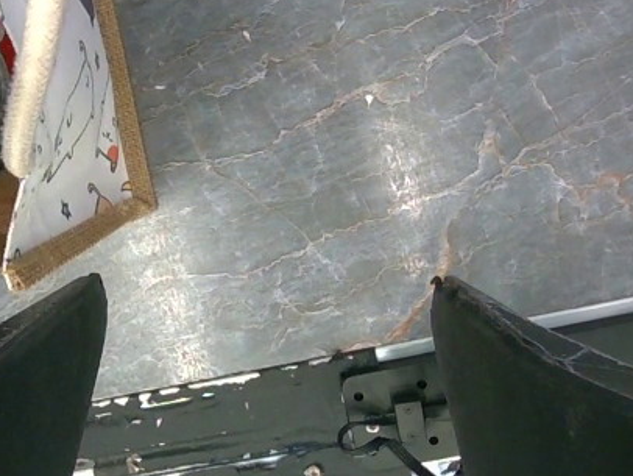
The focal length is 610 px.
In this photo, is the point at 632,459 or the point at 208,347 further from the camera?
the point at 208,347

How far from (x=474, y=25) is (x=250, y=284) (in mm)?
201

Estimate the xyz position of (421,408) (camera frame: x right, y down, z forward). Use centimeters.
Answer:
(6.6, 10.7, 38.9)

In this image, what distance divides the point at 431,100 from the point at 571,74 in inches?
3.10

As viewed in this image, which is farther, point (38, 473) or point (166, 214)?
point (166, 214)

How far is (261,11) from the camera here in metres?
0.343

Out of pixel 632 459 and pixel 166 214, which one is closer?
pixel 632 459

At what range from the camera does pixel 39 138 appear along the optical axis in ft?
0.779

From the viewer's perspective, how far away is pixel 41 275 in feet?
0.789

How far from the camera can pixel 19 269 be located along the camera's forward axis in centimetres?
22.8

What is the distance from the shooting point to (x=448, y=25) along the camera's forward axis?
1.131 feet

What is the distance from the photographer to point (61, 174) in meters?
0.276

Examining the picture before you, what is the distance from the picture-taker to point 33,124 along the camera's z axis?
17.9 cm

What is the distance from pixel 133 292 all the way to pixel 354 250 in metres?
0.144

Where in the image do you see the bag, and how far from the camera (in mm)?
(72, 119), 278 mm

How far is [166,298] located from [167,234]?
0.139 ft

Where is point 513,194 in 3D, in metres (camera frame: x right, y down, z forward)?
(0.116, -0.026, 0.367)

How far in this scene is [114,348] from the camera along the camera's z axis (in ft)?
1.295
